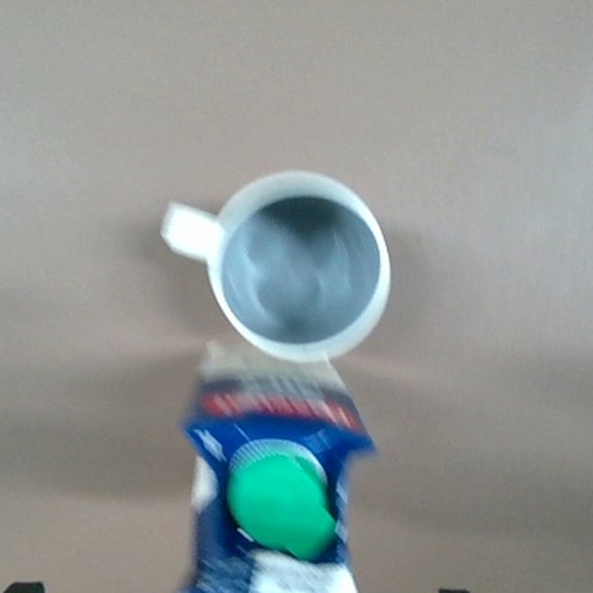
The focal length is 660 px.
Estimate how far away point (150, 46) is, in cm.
36.8
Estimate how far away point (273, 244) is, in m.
0.389
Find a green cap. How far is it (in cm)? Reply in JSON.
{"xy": [275, 491], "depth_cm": 24.0}
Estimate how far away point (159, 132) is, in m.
0.376
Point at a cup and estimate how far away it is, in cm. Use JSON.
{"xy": [295, 253], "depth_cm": 39.1}
